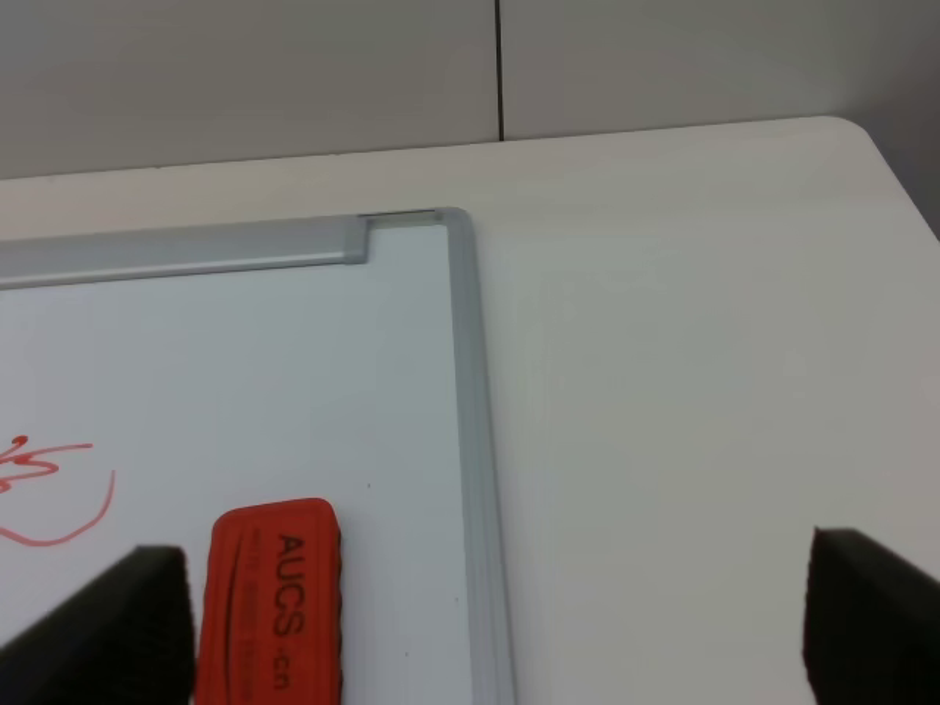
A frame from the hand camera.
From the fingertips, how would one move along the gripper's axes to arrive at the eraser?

left: 8.1 centimeters / down: 17.3 centimeters / forward: 21.8 centimeters

